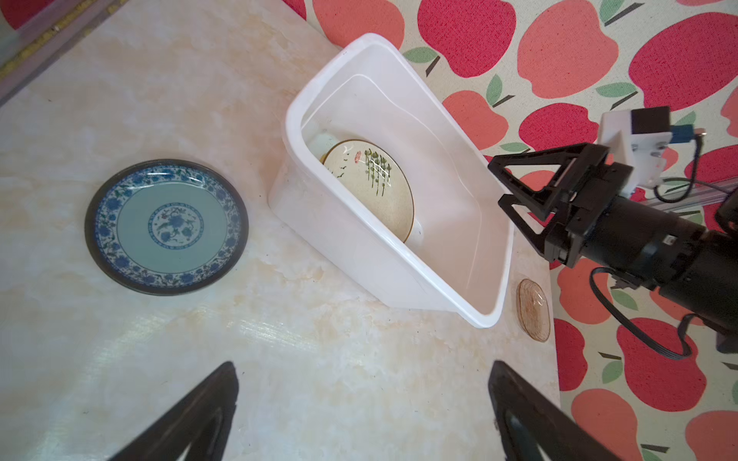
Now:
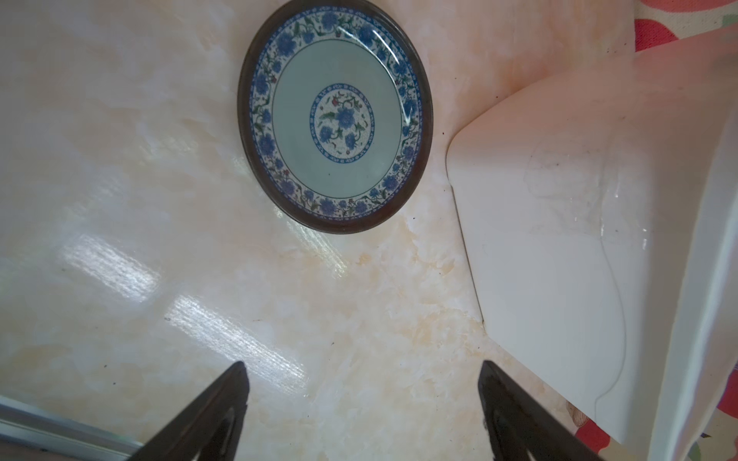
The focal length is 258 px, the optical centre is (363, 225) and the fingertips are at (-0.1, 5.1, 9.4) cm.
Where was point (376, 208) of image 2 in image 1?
[226, 261]
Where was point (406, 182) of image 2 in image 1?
[240, 235]
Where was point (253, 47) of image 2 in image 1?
[89, 215]
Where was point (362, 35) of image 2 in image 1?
[165, 175]
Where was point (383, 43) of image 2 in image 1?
[181, 172]
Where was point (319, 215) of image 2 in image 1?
[181, 285]
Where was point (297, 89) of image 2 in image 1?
[133, 222]
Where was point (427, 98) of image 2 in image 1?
[227, 184]
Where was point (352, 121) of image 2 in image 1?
[183, 221]
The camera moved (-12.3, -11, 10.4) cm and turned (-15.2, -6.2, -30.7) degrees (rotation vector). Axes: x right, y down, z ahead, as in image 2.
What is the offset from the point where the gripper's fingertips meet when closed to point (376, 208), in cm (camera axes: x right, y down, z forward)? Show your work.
In image 1: (226, 261)
Lens distortion: small
Without the rotation = (226, 261) rotated by (15.2, 6.2, 30.7) degrees = (274, 128)
Shift in x = 274 - 376 = -102 px
Pixels from centre = 274 - 363 = -89 px
Depth = (focal length * move right - pixels from centre * move ahead) / shift = (258 * (-12.3) - (-89) * 10.4) / (-102) = (-3173.4 - (-925.6)) / (-102) = -2247.8 / (-102) = 22.0 cm
Right of the camera = (x - centre x) * depth / focal length = (376 - 363) * 22.0 / 258 = 1.1 cm
Down from the camera = (y - centre y) * depth / focal length = (208 - 225) * 22.0 / 258 = -1.4 cm
Offset = (right, down, depth) - fingertips = (1.1, -1.4, 22.0) - (-0.1, 5.1, 9.4) = (1.2, -6.5, 12.6) cm
Between the fingers? no
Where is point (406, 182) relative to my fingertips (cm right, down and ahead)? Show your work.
In image 1: (240, 235)
Lens distortion: small
Without the rotation = (240, 235) rotated by (15.2, 6.2, 30.7) degrees = (296, 111)
Shift in x = 296 - 406 = -110 px
Pixels from centre = 296 - 363 = -67 px
Depth = (focal length * move right - pixels from centre * move ahead) / shift = (258 * (-12.3) - (-67) * 10.4) / (-110) = (-3173.4 - (-696.8)) / (-110) = -2476.6 / (-110) = 22.5 cm
Right of the camera ≈ 3.7 cm
Down from the camera ≈ -3.5 cm
Offset = (right, down, depth) - fingertips = (3.7, -3.5, 22.5) - (-0.1, 5.1, 9.4) = (3.8, -8.6, 13.1) cm
Between the fingers? no
